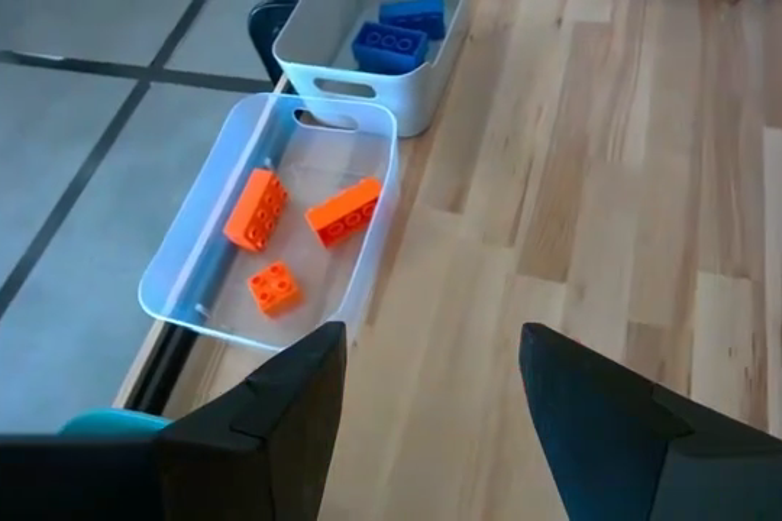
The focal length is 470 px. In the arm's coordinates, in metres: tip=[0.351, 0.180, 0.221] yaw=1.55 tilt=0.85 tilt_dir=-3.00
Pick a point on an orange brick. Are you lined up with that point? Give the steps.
Orange brick: at (261, 201)
Spot straight below the gripper: (478, 454)
Offset right in the image ≈ -0.162 m
Offset up in the image ≈ 0.196 m
Image right, in the arm's axes = (cos(yaw), sin(yaw)) = (cos(1.55), sin(1.55)) = (0.021, 1.000)
Image up, in the arm's axes = (-sin(yaw), cos(yaw)) = (-1.000, 0.021)
Move = offset right · image right + offset up · image up = -0.162 · (0.021, 1.000) + 0.196 · (-1.000, 0.021) = (-0.199, -0.158) m
New position = tip + move = (0.351, 0.180) + (-0.199, -0.158) = (0.152, 0.022) m
Length of the move = √((-0.199)² + (-0.158)²) = 0.254 m
Lined up (within 0.02 m)? 0.254 ≥ 0.02, so no
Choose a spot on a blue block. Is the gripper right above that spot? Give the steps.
Blue block: at (390, 48)
Spot straight below the gripper: (478, 454)
Offset right in the image ≈ -0.051 m
Offset up in the image ≈ 0.344 m
Image right, in the arm's axes = (cos(yaw), sin(yaw)) = (cos(1.55), sin(1.55)) = (0.021, 1.000)
Image up, in the arm's axes = (-sin(yaw), cos(yaw)) = (-1.000, 0.021)
Move = offset right · image right + offset up · image up = -0.051 · (0.021, 1.000) + 0.344 · (-1.000, 0.021) = (-0.345, -0.044) m
New position = tip + move = (0.351, 0.180) + (-0.345, -0.044) = (0.006, 0.136) m
Length of the move = √((-0.345)² + (-0.044)²) = 0.348 m
Lined up (within 0.02 m)? 0.348 ≥ 0.02, so no
